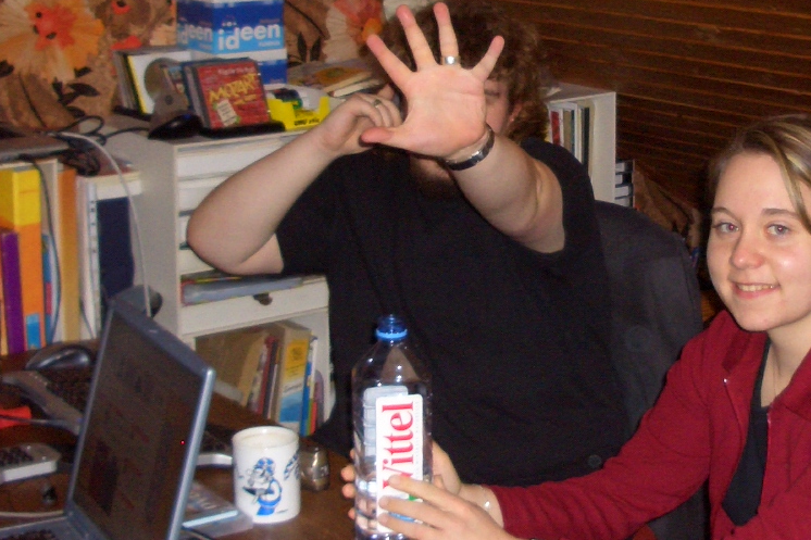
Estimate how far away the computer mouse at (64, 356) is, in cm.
286.0
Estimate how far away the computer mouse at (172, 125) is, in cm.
289.4
